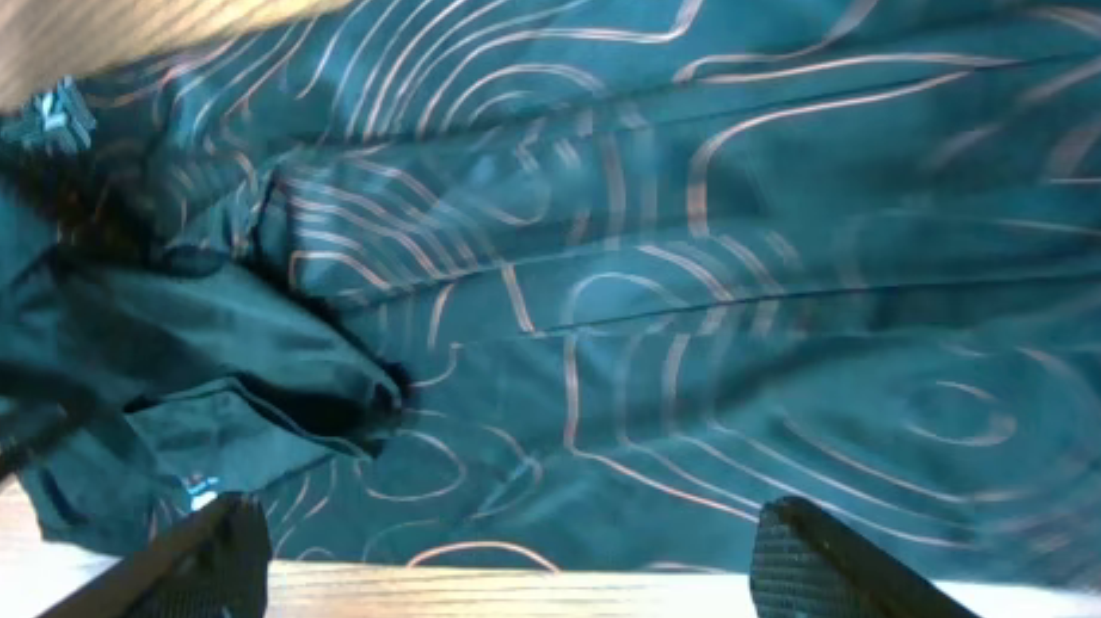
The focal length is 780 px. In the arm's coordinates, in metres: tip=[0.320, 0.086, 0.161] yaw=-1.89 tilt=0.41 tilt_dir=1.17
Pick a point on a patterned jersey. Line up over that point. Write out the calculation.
Patterned jersey: at (827, 184)
Going straight down, the gripper lands at: (724, 183)
Gap right in the image ≈ 0.028 m
Gap up in the image ≈ 0.003 m
Image right, in the arm's axes = (cos(yaw), sin(yaw)) = (cos(-1.89), sin(-1.89)) = (-0.314, -0.949)
Image up, in the arm's axes = (-sin(yaw), cos(yaw)) = (0.949, -0.314)
Move = gap right · image right + gap up · image up = 0.028 · (-0.314, -0.949) + 0.003 · (0.949, -0.314) = (-0.006, -0.028) m
Goal = tip + move = (0.320, 0.086) + (-0.006, -0.028) = (0.314, 0.058) m
Length of the move = √((-0.006)² + (-0.028)²) = 0.029 m
Lined up already (within 0.02 m)? 0.029 ≥ 0.02, so no
